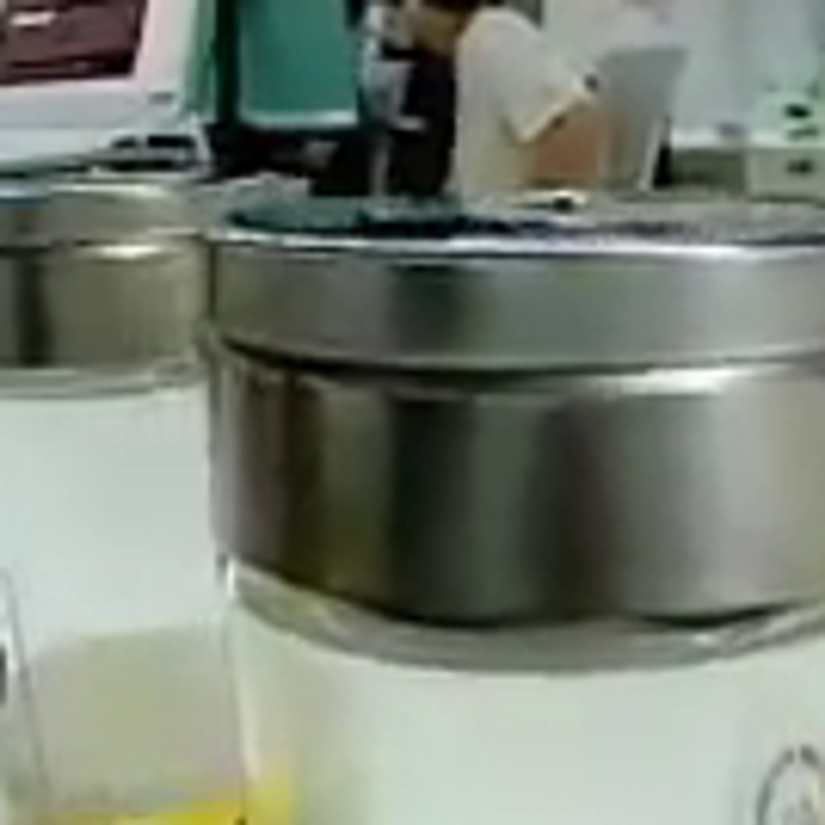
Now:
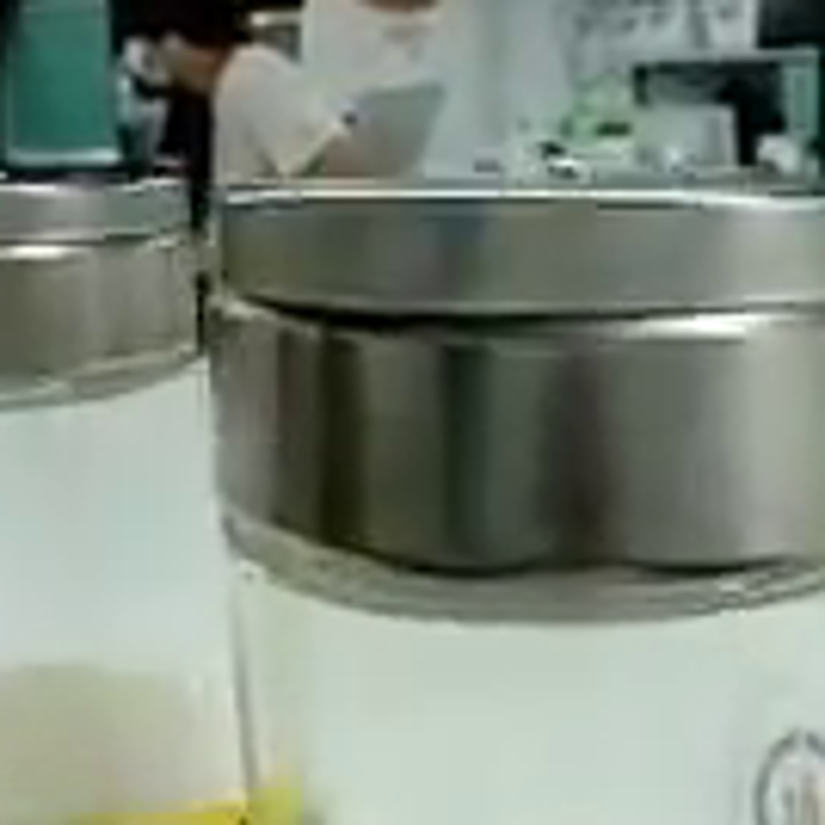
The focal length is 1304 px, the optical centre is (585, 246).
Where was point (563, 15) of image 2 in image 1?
out of view
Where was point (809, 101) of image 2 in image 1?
out of view
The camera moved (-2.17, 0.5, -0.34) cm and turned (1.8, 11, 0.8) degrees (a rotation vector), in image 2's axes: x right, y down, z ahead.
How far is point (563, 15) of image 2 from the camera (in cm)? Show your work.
In image 1: out of view, so can't triangulate
Depth by eye ~ 570.7 cm
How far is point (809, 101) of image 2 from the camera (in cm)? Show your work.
In image 1: out of view, so can't triangulate
Depth by eye ~ 412.5 cm
